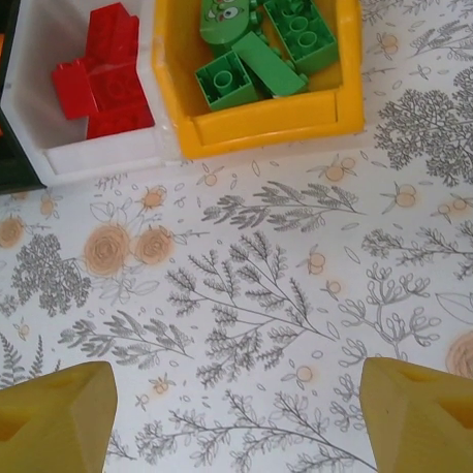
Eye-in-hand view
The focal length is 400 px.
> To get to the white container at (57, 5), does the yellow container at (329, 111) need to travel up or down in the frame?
up
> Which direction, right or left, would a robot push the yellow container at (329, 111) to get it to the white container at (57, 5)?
left
